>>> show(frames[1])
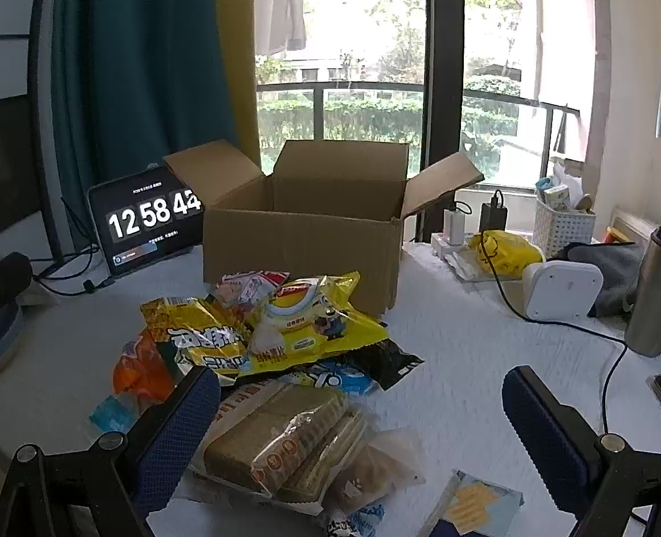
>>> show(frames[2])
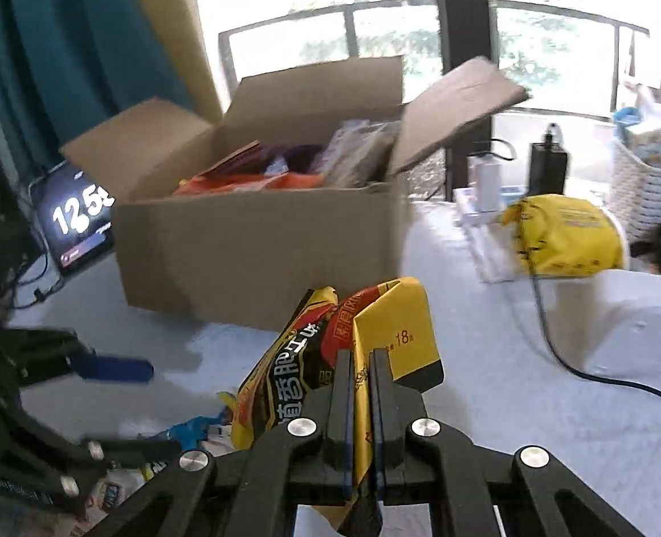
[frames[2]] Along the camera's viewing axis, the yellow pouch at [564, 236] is ten inches out.
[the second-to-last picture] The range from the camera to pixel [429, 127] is twenty-seven inches.
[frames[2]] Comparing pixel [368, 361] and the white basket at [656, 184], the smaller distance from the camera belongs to pixel [368, 361].
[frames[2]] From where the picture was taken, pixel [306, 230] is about ten inches away.
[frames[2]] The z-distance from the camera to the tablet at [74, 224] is eighteen inches.
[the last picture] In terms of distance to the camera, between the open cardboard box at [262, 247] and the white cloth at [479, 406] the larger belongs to the open cardboard box.
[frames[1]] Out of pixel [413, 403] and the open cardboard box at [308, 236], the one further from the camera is the open cardboard box at [308, 236].
